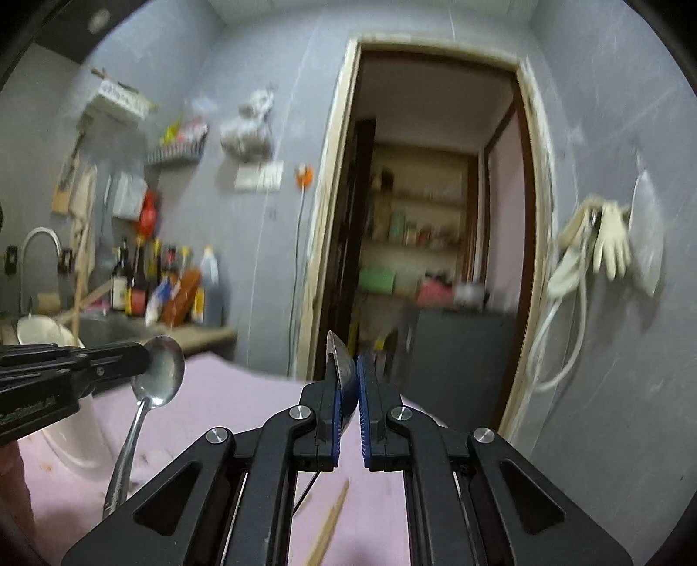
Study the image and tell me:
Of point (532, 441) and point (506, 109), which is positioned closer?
point (532, 441)

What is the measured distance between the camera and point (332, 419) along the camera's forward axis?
0.271 feet

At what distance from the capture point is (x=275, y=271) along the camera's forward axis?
799 mm

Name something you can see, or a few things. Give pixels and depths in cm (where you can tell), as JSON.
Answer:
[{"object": "loose chopstick", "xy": [331, 523]}, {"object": "sink tap", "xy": [43, 230]}, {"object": "pink cloth", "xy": [244, 414], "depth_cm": 34.4}]

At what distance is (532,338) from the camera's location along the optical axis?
2.239 ft

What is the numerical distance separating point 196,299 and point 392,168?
1.883 meters

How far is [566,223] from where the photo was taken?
0.626m

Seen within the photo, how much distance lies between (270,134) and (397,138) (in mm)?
1490

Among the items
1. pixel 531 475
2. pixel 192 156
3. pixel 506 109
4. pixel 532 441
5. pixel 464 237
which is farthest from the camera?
pixel 464 237

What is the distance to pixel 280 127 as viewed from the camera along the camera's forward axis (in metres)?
0.785

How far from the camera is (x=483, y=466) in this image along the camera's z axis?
0.051 m

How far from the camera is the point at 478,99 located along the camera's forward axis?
1.340 meters

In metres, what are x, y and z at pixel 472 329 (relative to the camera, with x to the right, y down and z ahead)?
(0.545, 0.167, 1.054)

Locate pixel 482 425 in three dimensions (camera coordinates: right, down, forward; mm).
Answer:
(651, 644, 1041)

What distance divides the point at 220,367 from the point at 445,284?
165.6 centimetres

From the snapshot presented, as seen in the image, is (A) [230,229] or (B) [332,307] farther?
(B) [332,307]

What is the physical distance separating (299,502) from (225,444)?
8.47 inches

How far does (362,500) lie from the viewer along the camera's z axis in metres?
0.210
